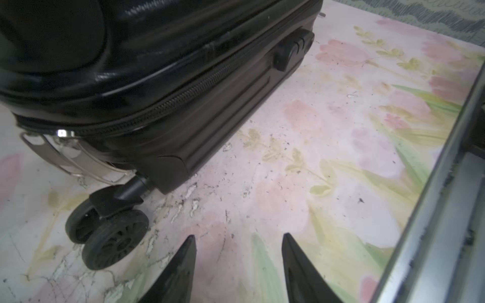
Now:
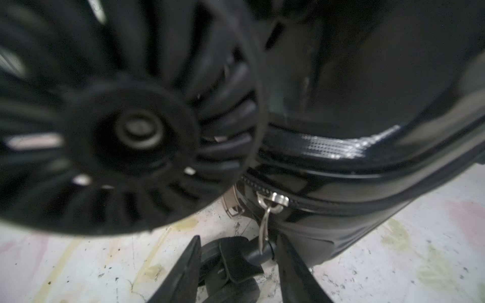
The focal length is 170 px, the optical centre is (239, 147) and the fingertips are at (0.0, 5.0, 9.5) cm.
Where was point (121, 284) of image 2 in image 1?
[13, 281]
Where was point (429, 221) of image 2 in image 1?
[272, 122]
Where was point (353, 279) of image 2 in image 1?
[224, 178]
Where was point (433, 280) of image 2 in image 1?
[271, 157]
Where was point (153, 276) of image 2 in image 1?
[50, 257]
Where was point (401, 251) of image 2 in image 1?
[254, 148]
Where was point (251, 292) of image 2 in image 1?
[131, 218]
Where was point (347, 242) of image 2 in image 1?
[194, 153]
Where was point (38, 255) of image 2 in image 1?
out of view
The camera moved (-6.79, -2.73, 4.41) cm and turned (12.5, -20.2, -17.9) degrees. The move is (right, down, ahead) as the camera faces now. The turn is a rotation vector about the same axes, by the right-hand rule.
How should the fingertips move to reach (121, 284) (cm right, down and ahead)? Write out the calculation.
In image 1: (13, 281)
Lens distortion: small
Corrected for the turn = (13, 281) rotated by (-12.5, 20.2, 17.9) degrees = (87, 233)
Shift in y = 233 - 284 = -51 px
Pixels from centre = 233 - 147 = 86 px
Depth = (focal length * move down - pixels from centre * move ahead) / shift = (170 * (-2.73) - 86 * 4.41) / (-51) = (-464.1 - 379.26) / (-51) = -843.36 / (-51) = 16.5 cm
Right of the camera: about -11.5 cm
Down from the camera: about 12.4 cm
From the fingertips = (right, down, depth) - fingertips = (-11.5, 12.4, 16.5) - (0.0, 5.0, 9.5) = (-11.5, 7.4, 7.0) cm
Between the fingers? no
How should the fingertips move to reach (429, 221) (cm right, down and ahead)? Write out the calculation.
In image 1: (272, 122)
Lens distortion: small
Corrected for the turn = (272, 122) rotated by (-12.5, 20.2, 17.9) degrees = (342, 182)
Shift in x = 342 - 429 = -87 px
Pixels from centre = 342 - 239 = 103 px
Depth = (focal length * move right - pixels from centre * move ahead) / shift = (170 * (-6.79) - 103 * 4.41) / (-87) = (-1154.3 - 454.23) / (-87) = -1608.53 / (-87) = 18.5 cm
Right of the camera: about 20.7 cm
Down from the camera: about 7.5 cm
From the fingertips = (right, down, depth) - fingertips = (20.7, 7.5, 18.5) - (0.0, 5.0, 9.5) = (20.7, 2.5, 9.0) cm
Between the fingers? no
